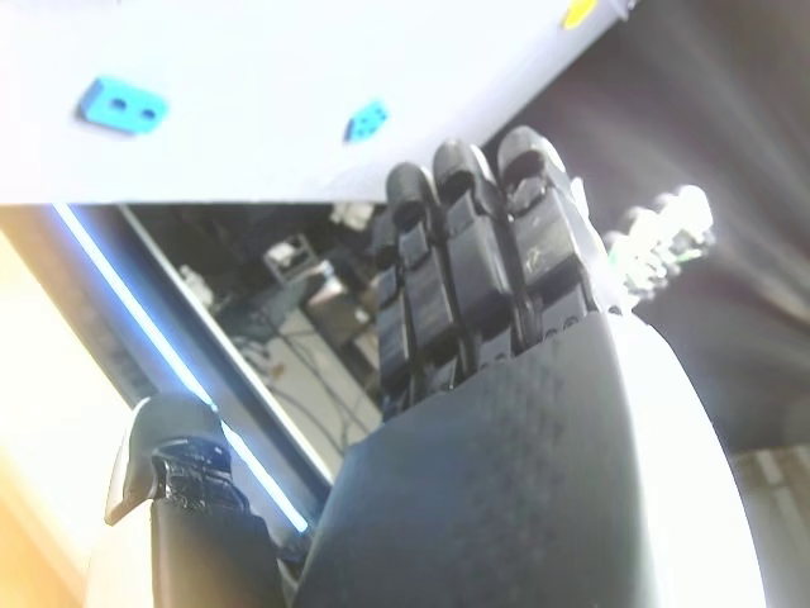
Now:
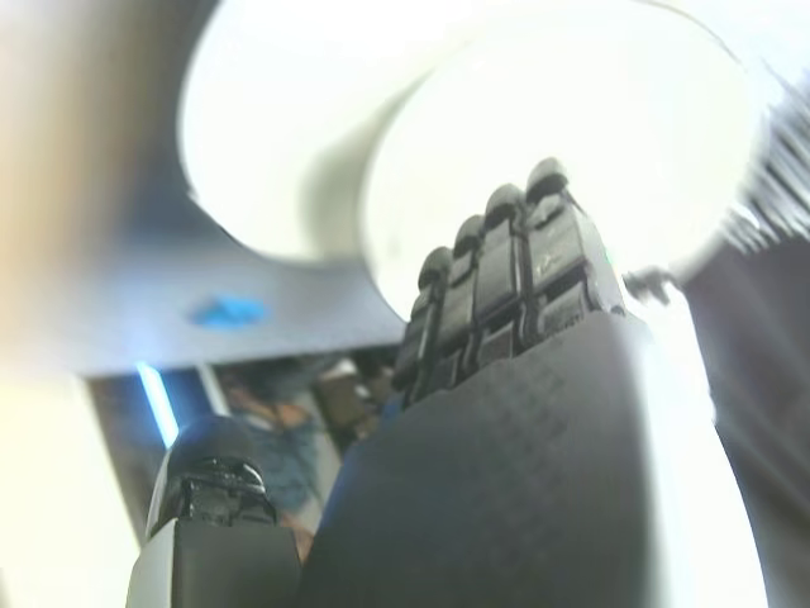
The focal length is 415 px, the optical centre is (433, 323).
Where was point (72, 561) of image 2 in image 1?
[90, 443]
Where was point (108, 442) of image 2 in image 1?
[95, 339]
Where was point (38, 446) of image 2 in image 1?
[26, 349]
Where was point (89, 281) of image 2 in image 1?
out of view
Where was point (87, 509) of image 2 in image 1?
[92, 398]
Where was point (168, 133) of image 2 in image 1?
out of view
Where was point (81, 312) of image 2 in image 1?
out of view
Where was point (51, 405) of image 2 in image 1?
[28, 312]
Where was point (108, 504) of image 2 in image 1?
[111, 392]
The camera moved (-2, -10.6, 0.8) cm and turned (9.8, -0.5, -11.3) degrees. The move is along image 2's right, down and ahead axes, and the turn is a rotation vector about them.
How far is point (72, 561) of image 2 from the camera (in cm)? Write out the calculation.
In image 1: (90, 443)
Lens distortion: too large to triangulate
Estimated depth: about 38.0 cm
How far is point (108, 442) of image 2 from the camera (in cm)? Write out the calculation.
In image 1: (95, 339)
Lens distortion: small
Without the rotation = (95, 339) rotated by (-9.8, 0.5, 11.3) degrees = (95, 343)
Parallax in y = 343 - 442 = -99 px
Pixels from centre = 343 - 323 = 20 px
Depth = (focal length * move down - pixels from centre * move ahead) / parallax = (415 * (-10.6) - 20 * 0.8) / (-99) = (-4399 - 16) / (-99) = -4415 / (-99) = 44.6 cm
